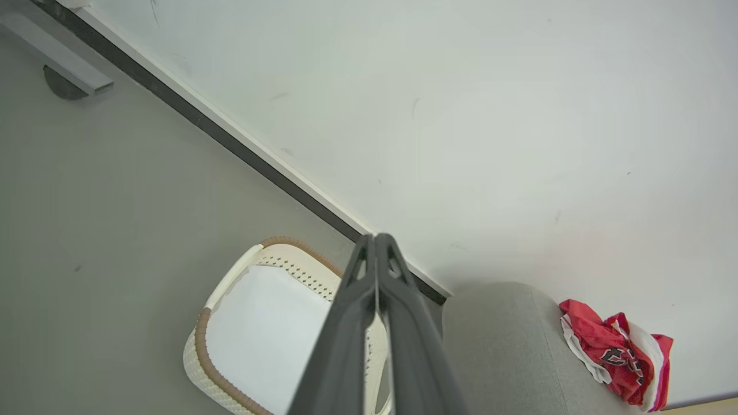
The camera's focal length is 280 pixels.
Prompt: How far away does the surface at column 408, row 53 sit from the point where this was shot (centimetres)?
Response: 49.0 centimetres.

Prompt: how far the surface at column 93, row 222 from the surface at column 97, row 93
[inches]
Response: 8.6 inches.

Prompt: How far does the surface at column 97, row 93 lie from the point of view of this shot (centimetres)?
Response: 44.4 centimetres.

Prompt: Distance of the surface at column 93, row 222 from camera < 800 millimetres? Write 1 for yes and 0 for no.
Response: 1

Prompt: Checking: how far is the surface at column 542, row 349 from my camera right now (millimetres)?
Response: 529 millimetres.

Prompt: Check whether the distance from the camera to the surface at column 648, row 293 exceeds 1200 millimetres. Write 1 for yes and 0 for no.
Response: 0

